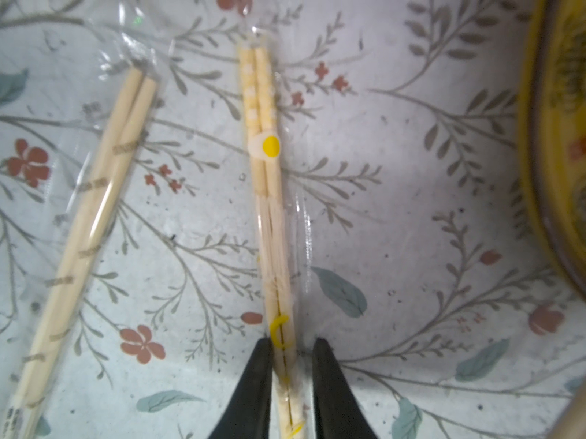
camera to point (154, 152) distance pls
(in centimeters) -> 8.0 centimeters
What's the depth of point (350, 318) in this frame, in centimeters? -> 9.3 centimeters
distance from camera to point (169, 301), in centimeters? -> 9.5 centimeters
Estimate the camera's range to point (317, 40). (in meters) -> 0.070 meters
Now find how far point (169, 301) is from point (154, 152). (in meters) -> 0.053 meters
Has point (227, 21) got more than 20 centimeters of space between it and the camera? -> Nope
